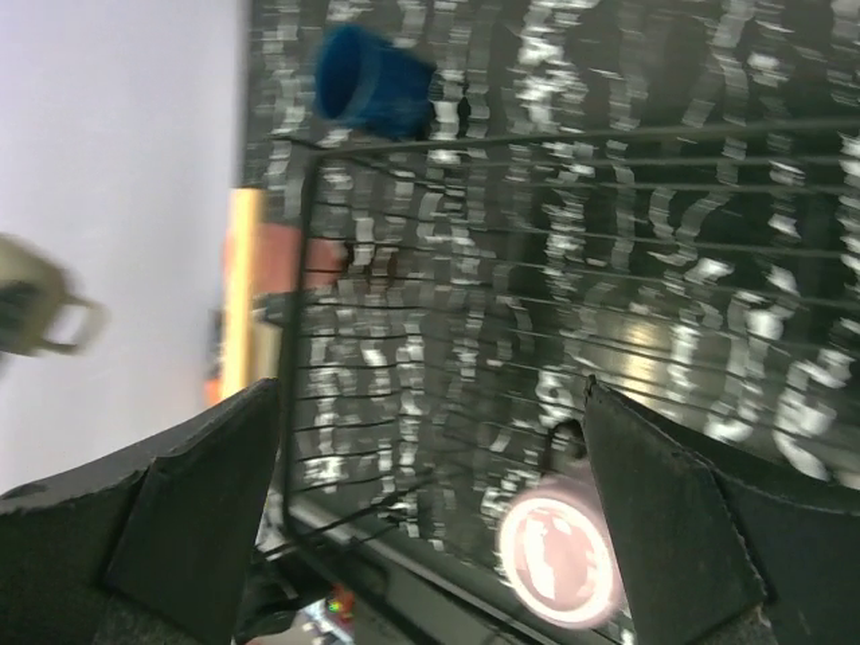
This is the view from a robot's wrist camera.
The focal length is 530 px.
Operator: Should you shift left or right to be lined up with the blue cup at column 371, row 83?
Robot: Left
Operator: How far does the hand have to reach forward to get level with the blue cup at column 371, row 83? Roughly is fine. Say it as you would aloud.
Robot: Thirty-seven centimetres
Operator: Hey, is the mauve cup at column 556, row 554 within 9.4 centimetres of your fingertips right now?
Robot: Nope
